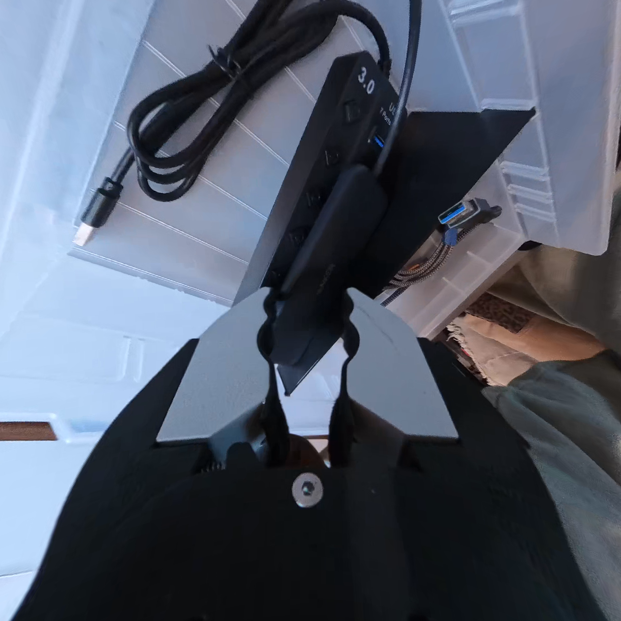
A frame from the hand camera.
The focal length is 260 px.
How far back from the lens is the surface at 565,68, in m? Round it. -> The estimated depth of the surface at 565,68 from the camera is 0.09 metres.
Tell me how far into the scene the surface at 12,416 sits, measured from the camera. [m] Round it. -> The surface at 12,416 appears at a camera distance of 0.11 metres.
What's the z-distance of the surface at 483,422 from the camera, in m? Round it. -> The image puts the surface at 483,422 at a depth of 0.06 metres.
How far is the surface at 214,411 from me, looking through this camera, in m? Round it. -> The camera sees the surface at 214,411 at a depth of 0.07 metres.
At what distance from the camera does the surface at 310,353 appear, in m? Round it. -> From the viewpoint of this photo, the surface at 310,353 is 0.16 metres away.
